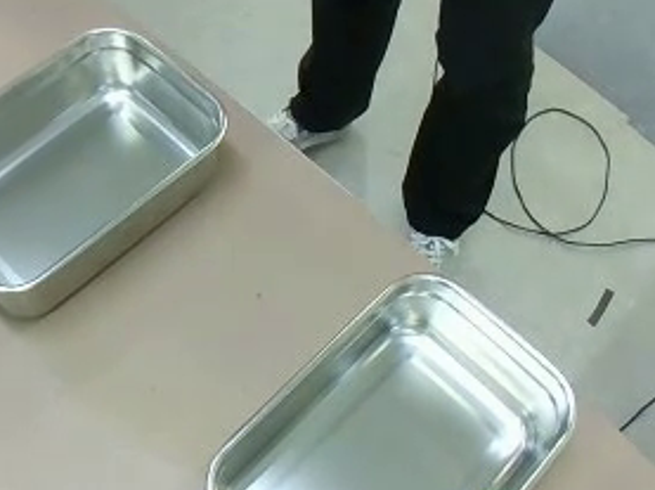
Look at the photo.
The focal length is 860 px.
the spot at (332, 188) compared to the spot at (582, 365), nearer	The spot at (332, 188)
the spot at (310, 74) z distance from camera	146.0 cm
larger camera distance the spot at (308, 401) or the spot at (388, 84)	The spot at (388, 84)
